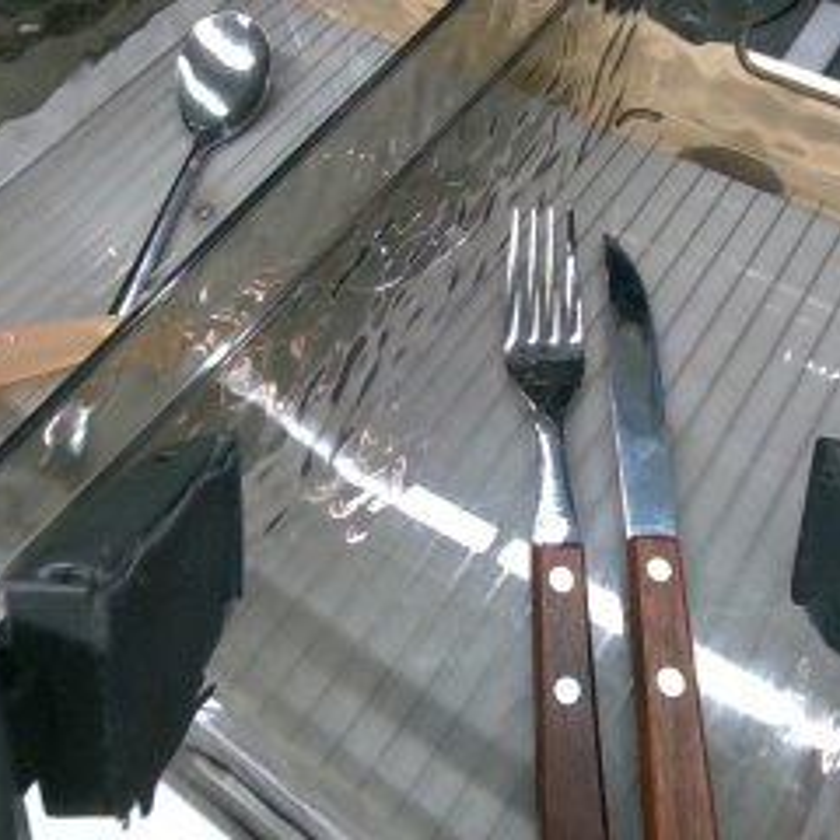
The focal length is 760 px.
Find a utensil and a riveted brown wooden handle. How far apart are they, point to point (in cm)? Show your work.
Utensil: pixel (670, 698), depth ~ 17.6 cm
Riveted brown wooden handle: pixel (572, 782), depth ~ 16.9 cm
Gap in the image plane ~ 2.9 cm
Depth gap = 17.6 - 16.9 = 0.7 cm
Distance = sqrt(gap in the image plane**2 + depth gap**2) = sqrt(2.9**2 + 0.7**2) = 3.0 cm
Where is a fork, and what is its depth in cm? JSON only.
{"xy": [544, 299], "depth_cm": 24.3}
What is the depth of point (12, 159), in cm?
28.1
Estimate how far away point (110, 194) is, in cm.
27.3
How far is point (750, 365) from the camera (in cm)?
22.9
